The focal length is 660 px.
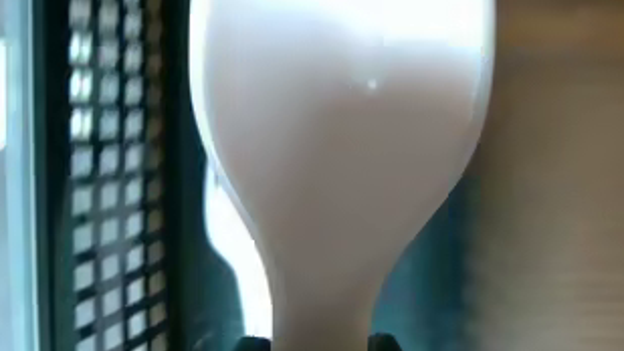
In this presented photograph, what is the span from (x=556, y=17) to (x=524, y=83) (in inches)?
1.06

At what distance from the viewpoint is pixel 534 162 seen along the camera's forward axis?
0.798ft

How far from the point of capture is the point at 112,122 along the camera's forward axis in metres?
0.224

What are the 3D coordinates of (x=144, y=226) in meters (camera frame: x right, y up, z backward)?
(-0.062, -0.019, -0.246)

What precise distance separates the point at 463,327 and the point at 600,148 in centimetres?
8.4

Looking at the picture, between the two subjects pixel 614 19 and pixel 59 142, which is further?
pixel 614 19

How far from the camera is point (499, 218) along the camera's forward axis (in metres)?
0.247

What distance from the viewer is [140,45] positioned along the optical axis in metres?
0.240

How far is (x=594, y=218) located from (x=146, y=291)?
0.168m

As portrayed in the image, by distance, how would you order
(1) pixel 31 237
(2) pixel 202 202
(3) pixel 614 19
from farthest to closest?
1. (2) pixel 202 202
2. (3) pixel 614 19
3. (1) pixel 31 237

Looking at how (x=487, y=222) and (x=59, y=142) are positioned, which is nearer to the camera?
(x=59, y=142)

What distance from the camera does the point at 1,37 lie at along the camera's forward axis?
0.286 metres

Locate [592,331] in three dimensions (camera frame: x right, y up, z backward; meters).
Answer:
(0.104, -0.057, -0.243)

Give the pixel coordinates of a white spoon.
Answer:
(344,51)

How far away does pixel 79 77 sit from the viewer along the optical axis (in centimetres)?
20.6

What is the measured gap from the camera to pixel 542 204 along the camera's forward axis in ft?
0.800

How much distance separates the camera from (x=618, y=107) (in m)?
0.236

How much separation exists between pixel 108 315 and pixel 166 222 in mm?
48
